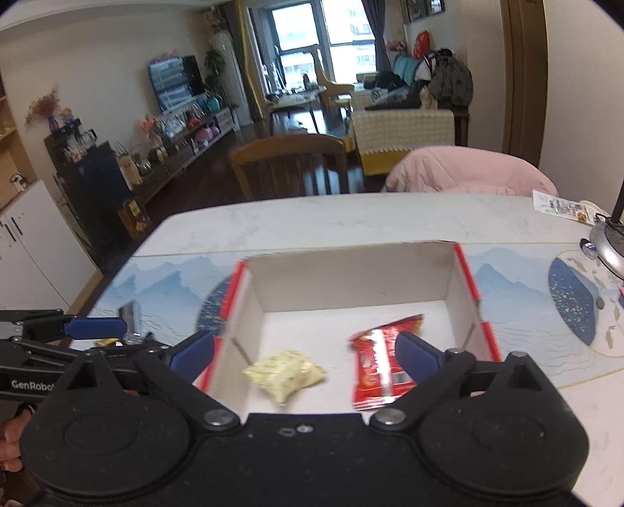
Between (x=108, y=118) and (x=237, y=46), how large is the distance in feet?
8.713

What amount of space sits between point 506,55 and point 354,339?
215.7 centimetres

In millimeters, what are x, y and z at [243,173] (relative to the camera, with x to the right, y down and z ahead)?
(-244, -365, 1083)

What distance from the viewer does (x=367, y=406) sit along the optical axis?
298mm

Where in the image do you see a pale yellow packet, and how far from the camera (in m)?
(287, 374), 0.310 m

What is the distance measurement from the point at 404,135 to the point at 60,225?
98.77 inches

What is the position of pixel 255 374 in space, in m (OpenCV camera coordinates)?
(-0.059, 0.126, 0.324)

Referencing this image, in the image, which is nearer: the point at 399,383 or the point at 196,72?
the point at 399,383

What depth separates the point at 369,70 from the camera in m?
3.812

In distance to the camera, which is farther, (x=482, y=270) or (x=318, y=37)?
(x=318, y=37)

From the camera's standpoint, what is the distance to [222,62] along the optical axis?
3.542 metres

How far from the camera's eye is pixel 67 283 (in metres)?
1.627

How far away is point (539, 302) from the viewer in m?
0.342

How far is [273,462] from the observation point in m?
0.044

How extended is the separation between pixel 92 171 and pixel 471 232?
2.508 m

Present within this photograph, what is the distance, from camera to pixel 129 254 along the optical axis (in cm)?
208.6

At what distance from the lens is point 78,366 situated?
0.066 metres

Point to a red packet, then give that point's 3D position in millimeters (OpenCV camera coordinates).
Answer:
[380,363], at (86, 110, 313)

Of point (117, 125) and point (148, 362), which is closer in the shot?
point (148, 362)

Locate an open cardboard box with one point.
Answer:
[351, 281]
